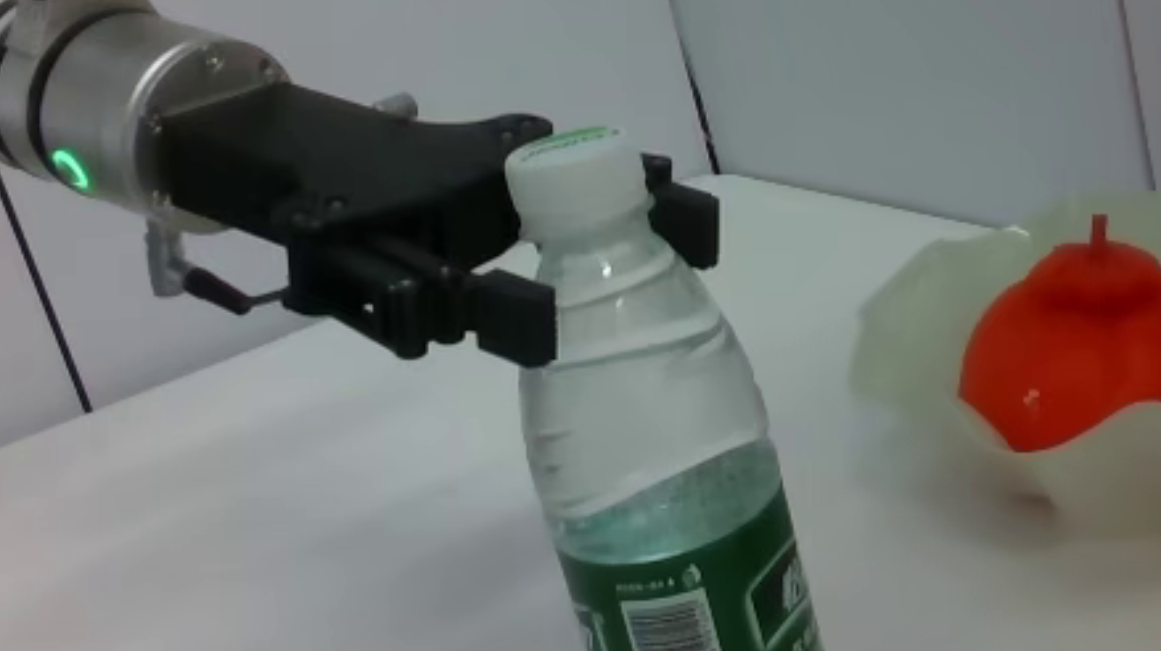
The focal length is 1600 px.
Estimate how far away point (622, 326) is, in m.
0.374
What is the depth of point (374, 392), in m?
0.803
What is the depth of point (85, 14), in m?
0.441
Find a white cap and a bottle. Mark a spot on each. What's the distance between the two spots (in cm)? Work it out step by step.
White cap: at (580, 178), depth ~ 37.0 cm
Bottle: at (654, 475), depth ~ 37.6 cm
Offset across the image ~ 7.2 cm
Depth offset = 37.6 - 37.0 = 0.6 cm
Distance = sqrt(offset across the image**2 + depth offset**2) = sqrt(7.2**2 + 0.6**2) = 7.2 cm
